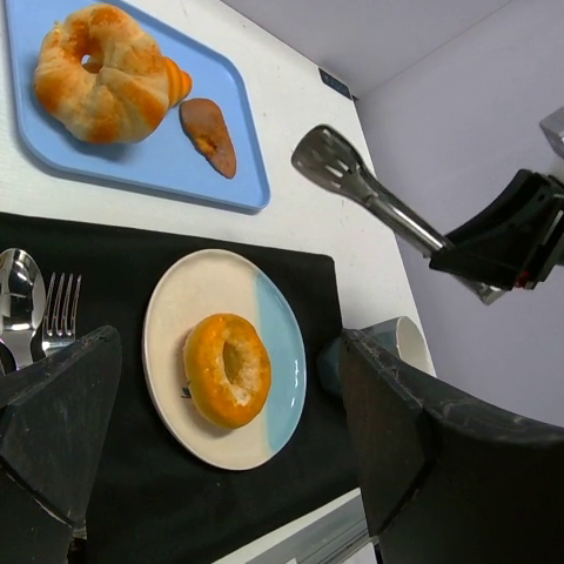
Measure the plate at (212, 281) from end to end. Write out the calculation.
True span ~ 20.7 cm
Edges: (223, 250), (223, 468)
Span in the image = 468 - 250 = 218 px
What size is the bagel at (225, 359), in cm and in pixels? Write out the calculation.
True span ~ 9.6 cm
Edges: (214, 315), (242, 426)
Span in the image = sqrt((242 - 214)**2 + (426 - 315)**2) = 114 px
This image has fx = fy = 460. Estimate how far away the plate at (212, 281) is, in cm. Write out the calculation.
Distance = focal length * true span / span in the image = 460 * 20.7 / 218 = 43.7 cm
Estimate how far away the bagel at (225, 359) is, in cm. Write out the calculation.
Distance = focal length * true span / span in the image = 460 * 9.6 / 114 = 38.7 cm
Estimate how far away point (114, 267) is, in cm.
38.5
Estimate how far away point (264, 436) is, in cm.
44.6
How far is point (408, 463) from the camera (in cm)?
8.6
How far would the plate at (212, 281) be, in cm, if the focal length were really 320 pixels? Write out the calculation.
Distance = focal length * true span / span in the image = 320 * 20.7 / 218 = 30.4 cm
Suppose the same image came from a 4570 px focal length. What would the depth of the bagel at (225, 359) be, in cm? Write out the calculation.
Distance = focal length * true span / span in the image = 4570 * 9.6 / 114 = 384.8 cm
